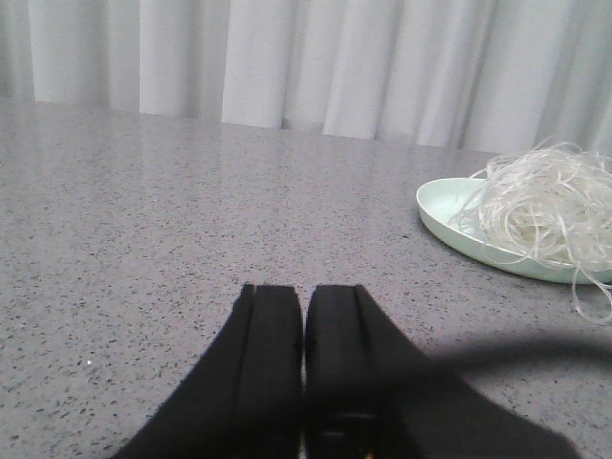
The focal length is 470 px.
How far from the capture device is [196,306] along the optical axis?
272mm

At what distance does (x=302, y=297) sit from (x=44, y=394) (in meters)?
0.144

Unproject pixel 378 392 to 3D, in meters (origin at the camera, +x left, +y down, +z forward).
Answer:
(-0.012, 0.030, 0.076)

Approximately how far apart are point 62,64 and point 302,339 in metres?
0.748

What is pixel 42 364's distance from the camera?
21.8cm

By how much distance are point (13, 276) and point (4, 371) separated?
86 mm

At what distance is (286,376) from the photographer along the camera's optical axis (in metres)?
0.079

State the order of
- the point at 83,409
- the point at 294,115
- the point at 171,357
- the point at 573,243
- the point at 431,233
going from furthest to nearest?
the point at 294,115 > the point at 431,233 > the point at 573,243 > the point at 171,357 > the point at 83,409

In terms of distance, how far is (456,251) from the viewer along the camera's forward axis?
376 millimetres

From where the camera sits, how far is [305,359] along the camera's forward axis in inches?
3.70

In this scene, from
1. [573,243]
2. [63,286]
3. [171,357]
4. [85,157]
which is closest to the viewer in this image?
[171,357]

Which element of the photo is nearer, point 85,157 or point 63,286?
point 63,286

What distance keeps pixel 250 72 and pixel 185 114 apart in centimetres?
12.7

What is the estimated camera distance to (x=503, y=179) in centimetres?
36.9

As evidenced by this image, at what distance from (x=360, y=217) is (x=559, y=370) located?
0.206 meters

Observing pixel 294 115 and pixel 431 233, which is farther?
pixel 294 115

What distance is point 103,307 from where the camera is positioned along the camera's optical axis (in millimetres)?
263

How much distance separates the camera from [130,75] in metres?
0.722

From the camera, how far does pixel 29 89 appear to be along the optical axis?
72.9cm

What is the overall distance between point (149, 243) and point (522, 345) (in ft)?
0.823

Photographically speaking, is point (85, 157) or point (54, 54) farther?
point (54, 54)

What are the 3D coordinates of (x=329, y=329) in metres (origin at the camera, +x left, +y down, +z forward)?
(-0.005, 0.025, 0.095)

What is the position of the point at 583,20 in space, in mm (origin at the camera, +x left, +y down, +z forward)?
(-400, -271, 682)
